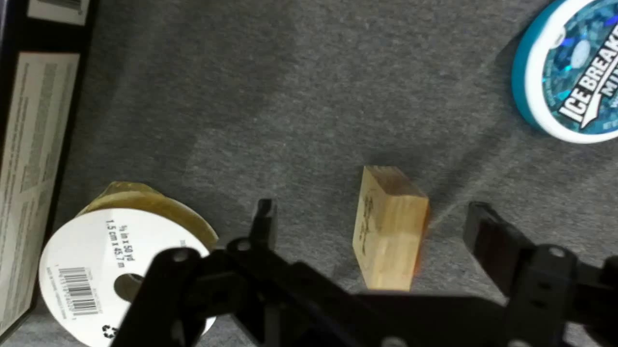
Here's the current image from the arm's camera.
Work out which of point <225, 219> and point <468, 33> is closer to the camera.
=> point <468, 33>
How far is the mint tin seen at <574, 72> from me, looking through this camera?
=> 170 mm
What depth does the camera see the white ribbon spool seen at <119, 272> at?
=> 194 mm
What distance is point <402, 27> from the camera at?
=> 178 mm
Estimate the distance from the camera to point <90, 241>.
=> 187 mm
